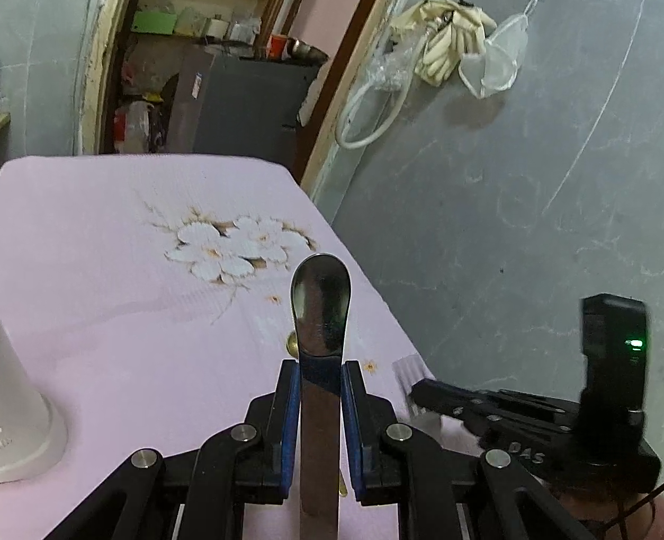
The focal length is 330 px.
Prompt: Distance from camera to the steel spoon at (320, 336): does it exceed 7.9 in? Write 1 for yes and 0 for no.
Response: 0

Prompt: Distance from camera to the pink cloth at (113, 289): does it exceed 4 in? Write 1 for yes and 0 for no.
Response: 1

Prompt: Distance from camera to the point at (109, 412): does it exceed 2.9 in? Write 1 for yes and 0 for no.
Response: 1

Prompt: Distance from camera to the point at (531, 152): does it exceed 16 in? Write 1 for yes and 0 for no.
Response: 1

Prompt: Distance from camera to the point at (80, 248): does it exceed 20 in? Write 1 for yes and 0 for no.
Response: 0

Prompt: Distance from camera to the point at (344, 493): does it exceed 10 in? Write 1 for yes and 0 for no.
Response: 0

